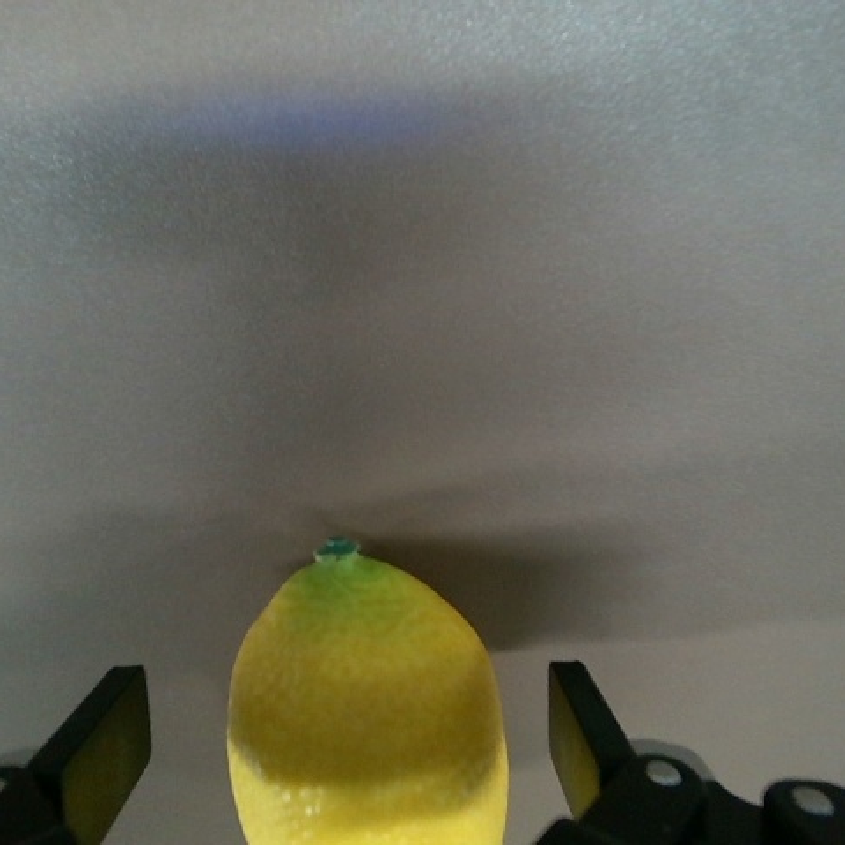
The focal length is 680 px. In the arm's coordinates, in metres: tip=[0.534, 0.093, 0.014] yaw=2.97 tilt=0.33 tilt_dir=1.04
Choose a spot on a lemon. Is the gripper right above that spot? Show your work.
Lemon: at (365, 729)
Spot straight below the gripper: (350, 673)
Offset right in the picture ≈ 0.009 m
Offset up in the picture ≈ 0.020 m (as if seen from straight overhead; perspective puts the point's pixel below the landing spot)
Picture right, in the arm's axes = (cos(yaw), sin(yaw)) = (cos(2.97), sin(2.97)) = (-0.985, 0.171)
Picture up, in the arm's axes = (-sin(yaw), cos(yaw)) = (-0.171, -0.985)
Move = offset right · picture right + offset up · picture up = 0.009 · (-0.985, 0.171) + 0.020 · (-0.171, -0.985) = (-0.012, -0.018) m
Goal = tip + move = (0.534, 0.093) + (-0.012, -0.018) = (0.522, 0.075) m
Distance to move = √((-0.012)² + (-0.018)²) = 0.022 m
Lined up (within 0.02 m)? 0.022 ≥ 0.02, so no
